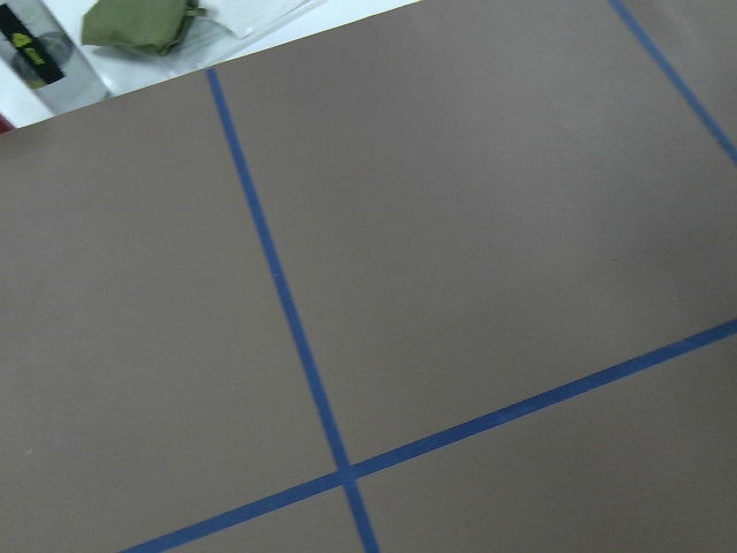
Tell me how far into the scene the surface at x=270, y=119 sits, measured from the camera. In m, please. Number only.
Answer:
0.499
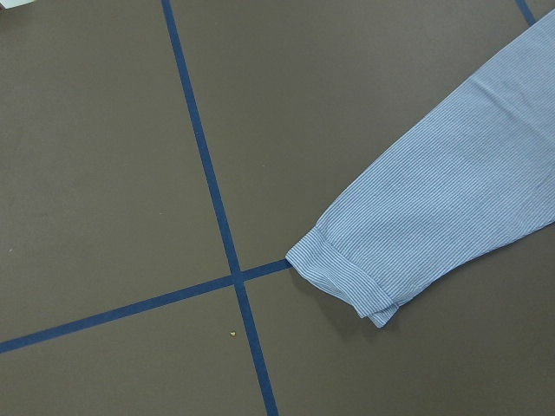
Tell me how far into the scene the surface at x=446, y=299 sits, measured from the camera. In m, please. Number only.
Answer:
0.390
